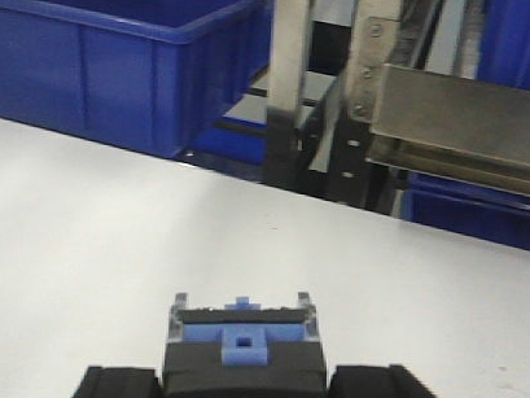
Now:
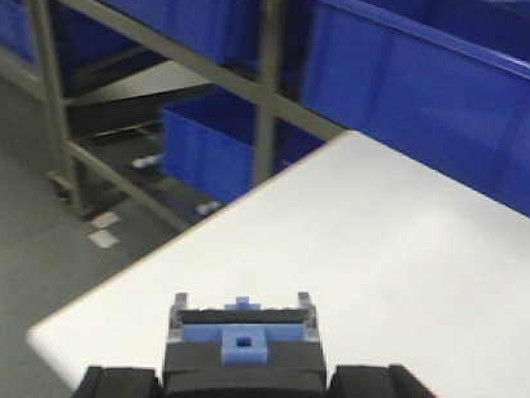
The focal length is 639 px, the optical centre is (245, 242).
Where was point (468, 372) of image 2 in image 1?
[42, 294]
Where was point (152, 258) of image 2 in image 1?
out of view
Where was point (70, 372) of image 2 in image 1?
out of view
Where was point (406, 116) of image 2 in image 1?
out of view
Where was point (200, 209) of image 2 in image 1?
out of view
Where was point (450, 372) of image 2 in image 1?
[25, 299]
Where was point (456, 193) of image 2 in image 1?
[42, 140]
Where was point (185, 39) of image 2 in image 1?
out of view
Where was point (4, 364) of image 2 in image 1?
out of view
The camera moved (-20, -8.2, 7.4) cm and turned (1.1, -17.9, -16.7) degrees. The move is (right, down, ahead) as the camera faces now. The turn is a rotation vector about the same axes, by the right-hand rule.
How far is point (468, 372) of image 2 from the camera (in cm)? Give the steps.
In image 1: (42, 294)
Lens distortion: small
Without the rotation = (42, 294) rotated by (-1.1, 17.9, 16.7) degrees = (238, 274)
Disparity in x = 238 - 468 = -230 px
Pixels from centre = 238 - 245 = -7 px
Depth = (focal length * move right - pixels from centre * move ahead) / disparity = (639 * (-20) - (-7) * 7.4) / (-230) = (-12780 - (-51.8)) / (-230) = -12728.2 / (-230) = 55.3 cm
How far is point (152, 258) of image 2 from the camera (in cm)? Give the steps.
In image 1: out of view, so can't triangulate
Depth ≈ 65.9 cm
